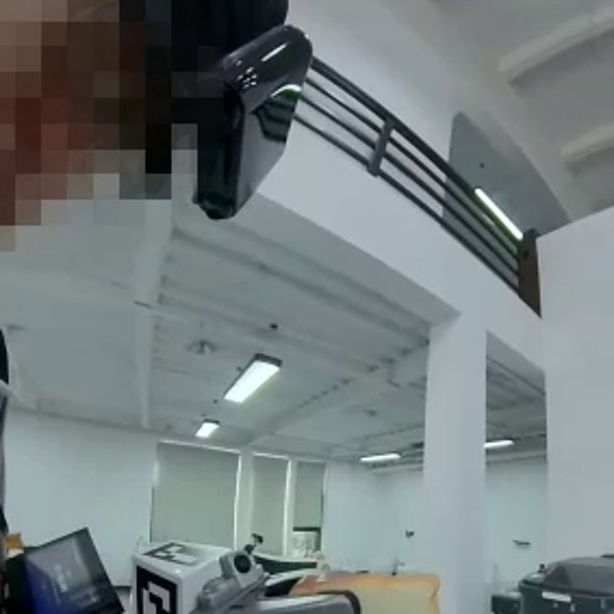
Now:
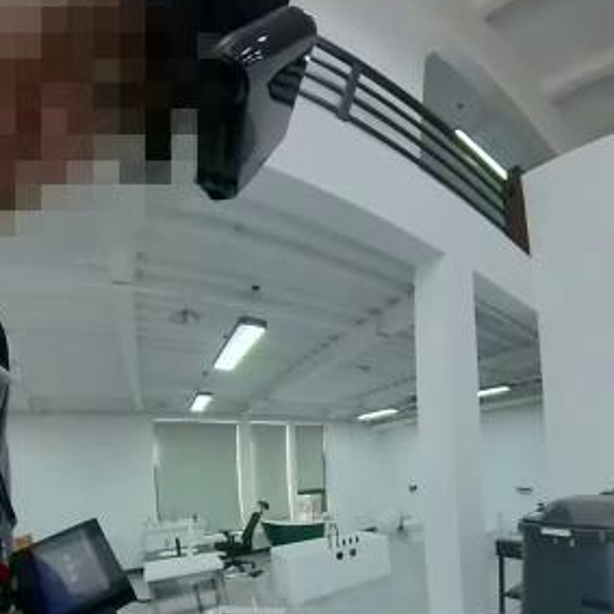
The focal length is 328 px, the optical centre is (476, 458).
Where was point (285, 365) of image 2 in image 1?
[294, 402]
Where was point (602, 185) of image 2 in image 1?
[612, 251]
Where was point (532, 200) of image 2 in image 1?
[546, 263]
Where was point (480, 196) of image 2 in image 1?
[496, 256]
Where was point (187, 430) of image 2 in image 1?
[190, 454]
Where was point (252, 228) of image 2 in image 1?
[276, 269]
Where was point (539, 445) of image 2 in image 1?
[540, 500]
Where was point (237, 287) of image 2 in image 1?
[256, 323]
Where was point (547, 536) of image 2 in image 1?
[547, 601]
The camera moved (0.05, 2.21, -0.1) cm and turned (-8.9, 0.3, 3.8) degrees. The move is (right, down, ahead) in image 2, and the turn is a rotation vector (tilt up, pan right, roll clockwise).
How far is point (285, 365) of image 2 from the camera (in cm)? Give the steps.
Same point in image 1: (294, 402)
Lens distortion: too large to triangulate
Depth: about 343.3 cm
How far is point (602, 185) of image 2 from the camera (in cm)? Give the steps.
Same point in image 1: (612, 251)
Lens distortion: too large to triangulate
Depth: about 182.8 cm
